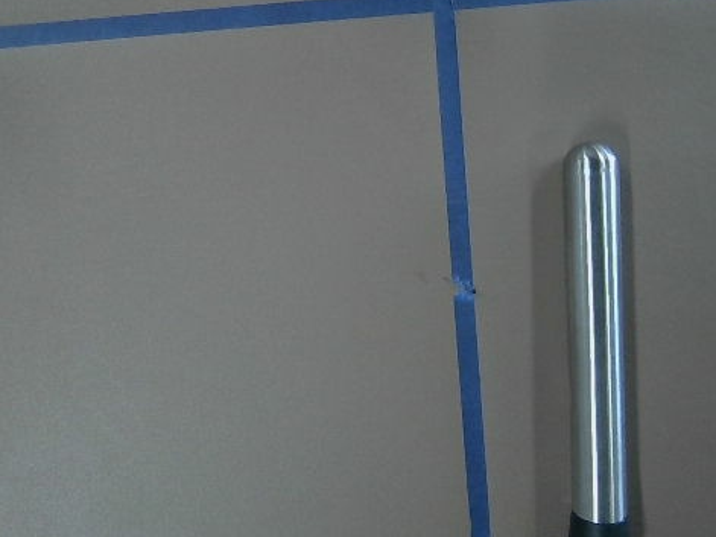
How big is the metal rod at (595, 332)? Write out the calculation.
Physical span ≈ 17.6 cm
Endpoints: (591, 143), (600, 522)
Apparent span = √((600 − 591)² + (522 − 143)²) = 379 px
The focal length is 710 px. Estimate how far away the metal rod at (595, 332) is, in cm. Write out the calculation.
Depth = focal length × physical span ÷ apparent span = 710 × 17.6 ÷ 379 = 33.0 cm
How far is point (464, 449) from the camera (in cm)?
34.6
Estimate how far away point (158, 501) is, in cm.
34.8
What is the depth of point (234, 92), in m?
0.328
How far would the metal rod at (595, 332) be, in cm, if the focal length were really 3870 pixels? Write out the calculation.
Depth = focal length × physical span ÷ apparent span = 3870 × 17.6 ÷ 379 = 179.7 cm
